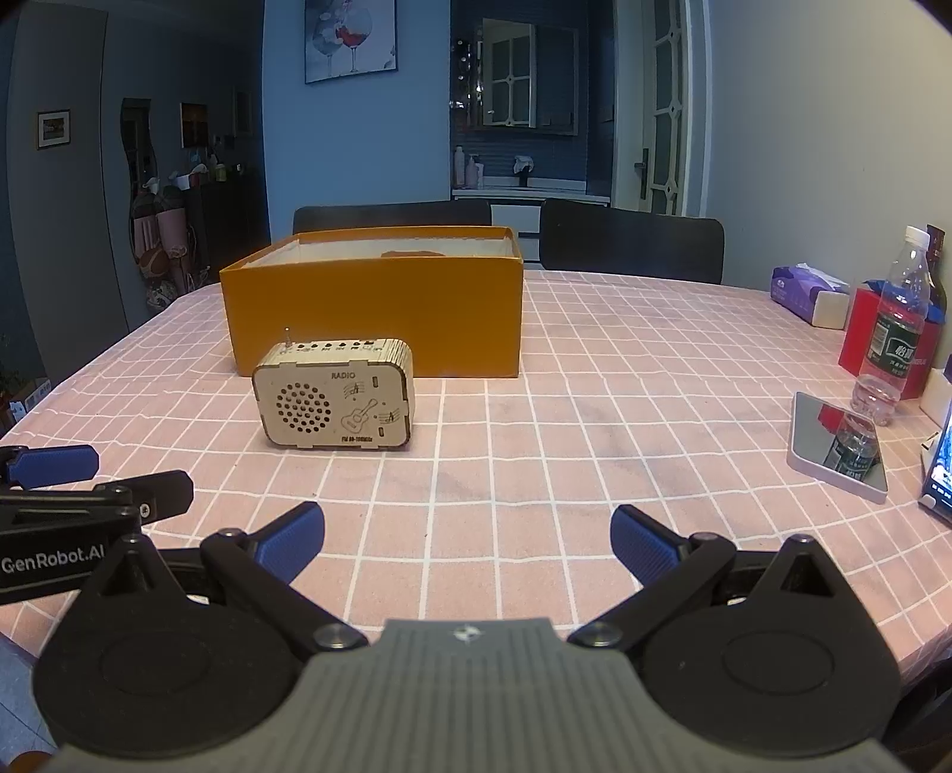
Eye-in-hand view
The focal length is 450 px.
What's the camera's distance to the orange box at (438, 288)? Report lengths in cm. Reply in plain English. Measured from the camera, the orange box at (438, 288) is 36.3 cm away.
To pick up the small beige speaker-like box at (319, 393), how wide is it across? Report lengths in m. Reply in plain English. Width-wise, the small beige speaker-like box at (319, 393) comes in at 0.074 m.
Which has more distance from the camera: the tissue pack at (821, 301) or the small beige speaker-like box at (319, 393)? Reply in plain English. When the small beige speaker-like box at (319, 393) and the tissue pack at (821, 301) are compared by camera distance, the farther is the tissue pack.
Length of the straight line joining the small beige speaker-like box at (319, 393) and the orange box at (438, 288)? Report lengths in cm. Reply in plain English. The segment joining the small beige speaker-like box at (319, 393) and the orange box at (438, 288) has a length of 13.8 cm.
